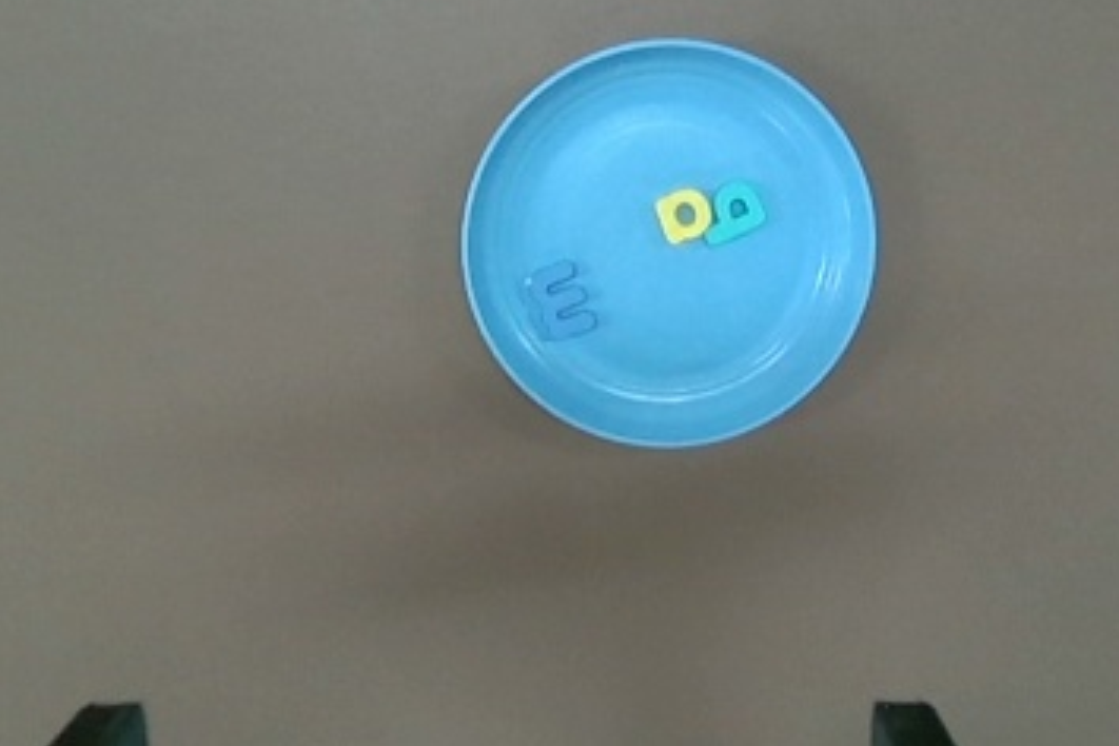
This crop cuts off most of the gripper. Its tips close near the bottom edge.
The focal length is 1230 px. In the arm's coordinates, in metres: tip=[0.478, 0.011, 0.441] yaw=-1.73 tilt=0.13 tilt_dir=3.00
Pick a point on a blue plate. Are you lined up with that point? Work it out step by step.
Blue plate: pixel (668, 219)
Going straight down, the gripper lands at: (568, 199)
Offset right in the picture ≈ 0.049 m
Offset up in the picture ≈ -0.010 m
Picture right, in the arm's axes = (cos(yaw), sin(yaw)) = (cos(-1.73), sin(-1.73)) = (-0.159, -0.987)
Picture up, in the arm's axes = (-sin(yaw), cos(yaw)) = (0.987, -0.159)
Move = offset right × picture right + offset up × picture up = 0.049 × (-0.159, -0.987) + (-0.010) × (0.987, -0.159) = (-0.018, -0.047) m
New position = tip + move = (0.478, 0.011) + (-0.018, -0.047) = (0.460, -0.036) m
Distance to move = √((-0.018)² + (-0.047)²) = 0.050 m
Lined up (within 0.02 m)? 0.050 ≥ 0.02, so no
